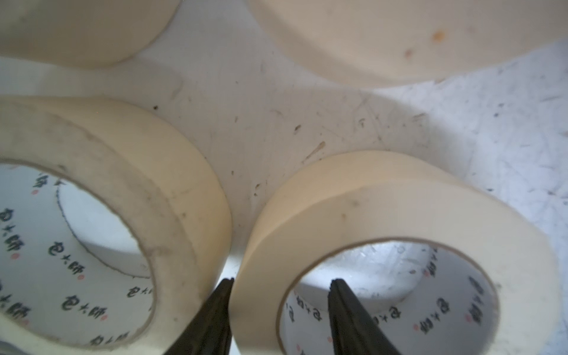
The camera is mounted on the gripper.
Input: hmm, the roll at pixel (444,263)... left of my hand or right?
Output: right
